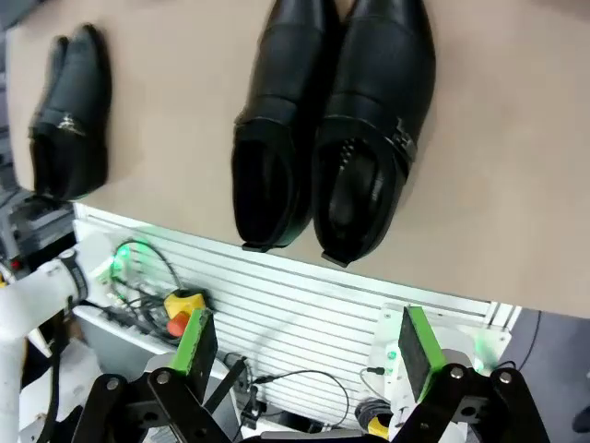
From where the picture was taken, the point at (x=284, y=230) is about 29 cm away.
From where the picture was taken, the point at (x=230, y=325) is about 69 cm away.
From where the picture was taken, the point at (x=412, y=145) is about 25 cm away.
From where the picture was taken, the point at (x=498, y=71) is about 24 cm away.
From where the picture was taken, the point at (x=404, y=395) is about 41 cm away.
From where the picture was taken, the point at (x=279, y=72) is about 26 cm away.
